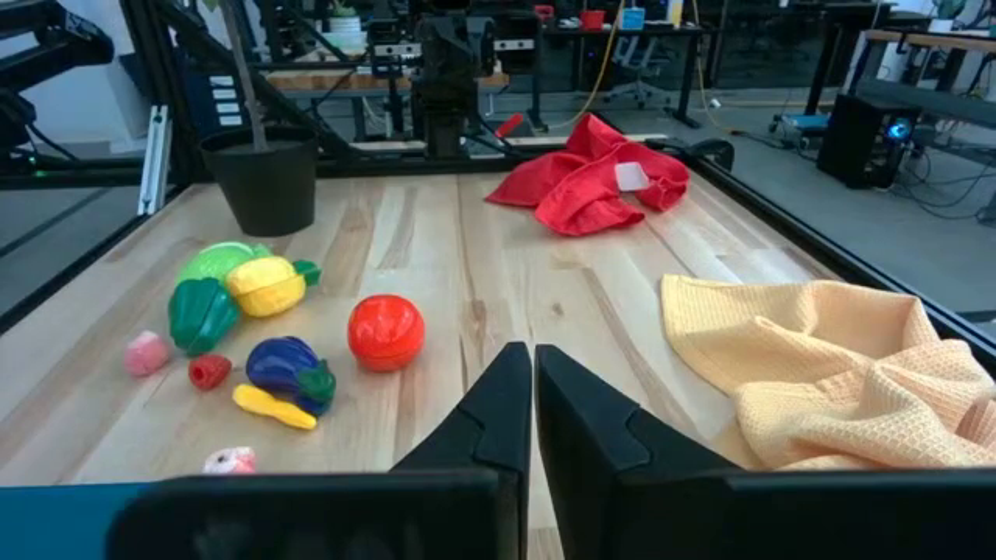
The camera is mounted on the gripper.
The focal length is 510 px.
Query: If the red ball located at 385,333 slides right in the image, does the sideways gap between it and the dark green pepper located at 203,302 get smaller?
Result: no
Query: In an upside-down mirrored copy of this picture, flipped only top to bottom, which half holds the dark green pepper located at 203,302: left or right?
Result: left
